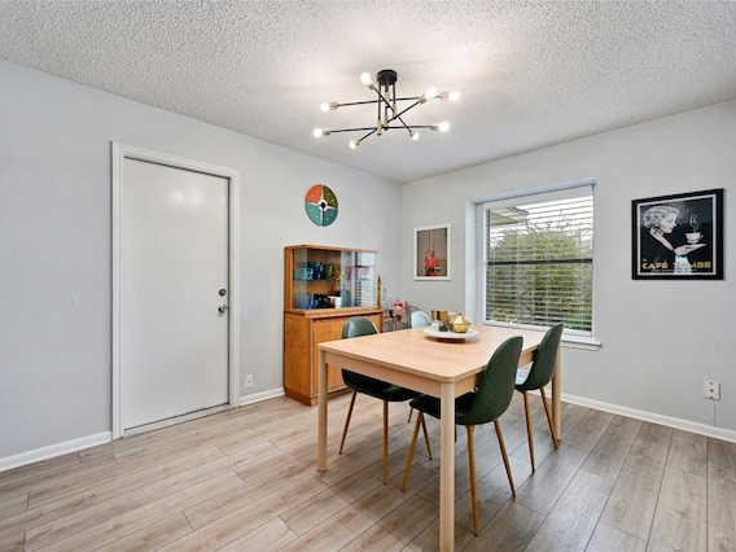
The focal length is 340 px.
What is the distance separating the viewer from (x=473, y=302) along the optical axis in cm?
414

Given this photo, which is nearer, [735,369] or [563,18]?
[563,18]

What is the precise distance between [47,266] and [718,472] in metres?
4.33

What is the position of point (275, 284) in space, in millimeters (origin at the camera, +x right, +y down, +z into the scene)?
(-923, 84, 3325)

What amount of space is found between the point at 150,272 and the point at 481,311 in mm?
3463

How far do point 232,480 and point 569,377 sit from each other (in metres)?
3.01

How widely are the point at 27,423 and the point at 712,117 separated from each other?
16.8 feet

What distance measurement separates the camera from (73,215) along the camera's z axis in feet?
7.18

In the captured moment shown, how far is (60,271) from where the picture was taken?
214 centimetres

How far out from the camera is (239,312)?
304 cm

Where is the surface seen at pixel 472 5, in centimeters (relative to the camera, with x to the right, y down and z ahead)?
(48, -126, 163)

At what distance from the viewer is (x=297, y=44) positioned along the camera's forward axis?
187 centimetres

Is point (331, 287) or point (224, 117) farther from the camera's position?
point (331, 287)

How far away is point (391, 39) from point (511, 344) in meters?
1.69

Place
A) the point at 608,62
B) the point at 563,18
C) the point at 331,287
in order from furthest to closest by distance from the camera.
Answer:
the point at 331,287 → the point at 608,62 → the point at 563,18

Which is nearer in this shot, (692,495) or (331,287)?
(692,495)

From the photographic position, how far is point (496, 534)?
5.23 feet

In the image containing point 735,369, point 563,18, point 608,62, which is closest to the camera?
point 563,18

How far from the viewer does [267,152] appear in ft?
10.6

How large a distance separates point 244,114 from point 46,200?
147 centimetres

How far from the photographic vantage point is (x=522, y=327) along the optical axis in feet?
12.5

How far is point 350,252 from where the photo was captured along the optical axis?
3.79 m

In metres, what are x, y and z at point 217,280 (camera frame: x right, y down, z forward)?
(-1.34, 0.04, 2.95)
